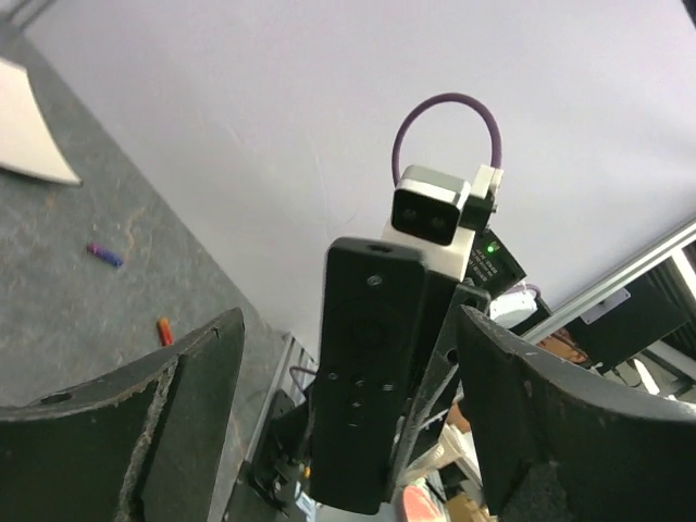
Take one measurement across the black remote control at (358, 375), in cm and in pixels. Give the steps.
Actual size ≈ 3.7 cm
Edge pixels: (319, 371), (406, 381)
Size in the image = √((406 − 319)² + (381 − 371)²) = 88 px
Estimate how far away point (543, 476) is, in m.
0.079
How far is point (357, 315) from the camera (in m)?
0.163
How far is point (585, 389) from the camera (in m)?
0.081
